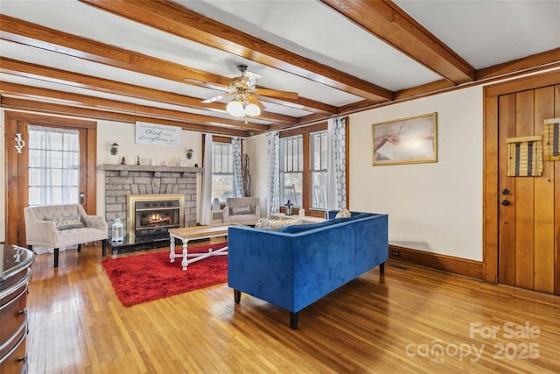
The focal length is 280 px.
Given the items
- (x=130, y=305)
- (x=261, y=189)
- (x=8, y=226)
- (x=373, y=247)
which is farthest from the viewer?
(x=261, y=189)

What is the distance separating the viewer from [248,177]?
7.44 m

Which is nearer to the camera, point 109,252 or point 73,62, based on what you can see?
point 73,62

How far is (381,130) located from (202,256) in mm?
3503

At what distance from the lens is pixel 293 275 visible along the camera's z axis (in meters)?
2.37

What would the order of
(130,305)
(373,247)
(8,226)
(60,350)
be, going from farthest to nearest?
(8,226), (373,247), (130,305), (60,350)

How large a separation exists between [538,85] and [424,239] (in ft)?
7.41

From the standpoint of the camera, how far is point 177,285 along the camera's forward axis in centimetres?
345

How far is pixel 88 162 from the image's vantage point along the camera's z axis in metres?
5.41

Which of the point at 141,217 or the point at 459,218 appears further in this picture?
the point at 141,217

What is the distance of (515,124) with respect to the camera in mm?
3326

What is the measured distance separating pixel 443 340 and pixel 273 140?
5.19 metres

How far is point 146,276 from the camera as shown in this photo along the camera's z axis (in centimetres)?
373

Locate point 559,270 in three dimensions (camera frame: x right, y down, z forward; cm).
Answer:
(304, 90, 307)

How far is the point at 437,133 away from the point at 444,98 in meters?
0.48

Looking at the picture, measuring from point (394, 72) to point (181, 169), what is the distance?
15.2 feet

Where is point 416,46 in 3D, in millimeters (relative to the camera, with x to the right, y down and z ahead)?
(1257, -1293, 2609)

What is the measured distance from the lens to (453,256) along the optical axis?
382 cm

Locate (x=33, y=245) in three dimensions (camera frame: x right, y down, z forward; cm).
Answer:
(-373, 89, 428)

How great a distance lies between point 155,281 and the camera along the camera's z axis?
3.55 meters

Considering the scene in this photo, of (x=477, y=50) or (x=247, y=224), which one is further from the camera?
(x=247, y=224)

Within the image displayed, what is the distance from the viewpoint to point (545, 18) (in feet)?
7.90

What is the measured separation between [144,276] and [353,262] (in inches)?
106
